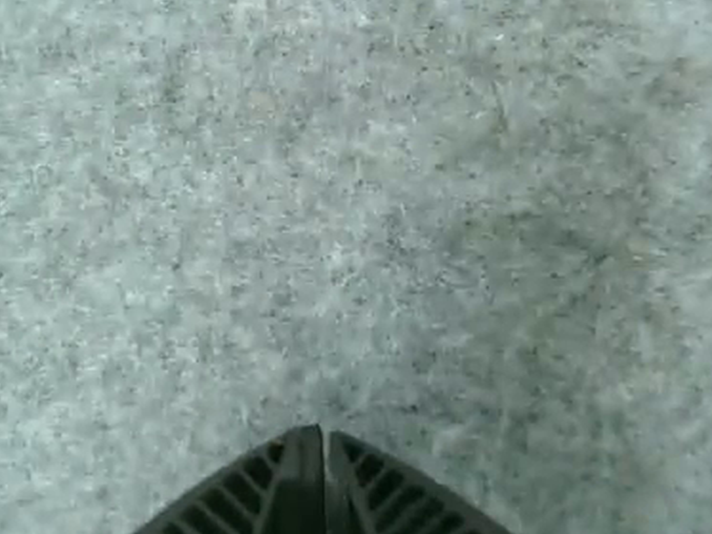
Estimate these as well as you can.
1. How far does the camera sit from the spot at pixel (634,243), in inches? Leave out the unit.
6.7
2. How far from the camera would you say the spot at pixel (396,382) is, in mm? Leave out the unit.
158
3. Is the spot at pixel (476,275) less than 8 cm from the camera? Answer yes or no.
No.
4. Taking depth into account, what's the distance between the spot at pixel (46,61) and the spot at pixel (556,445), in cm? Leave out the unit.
12.5
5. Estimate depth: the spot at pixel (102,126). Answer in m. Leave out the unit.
0.173
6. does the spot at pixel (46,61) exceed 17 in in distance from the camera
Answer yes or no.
No.
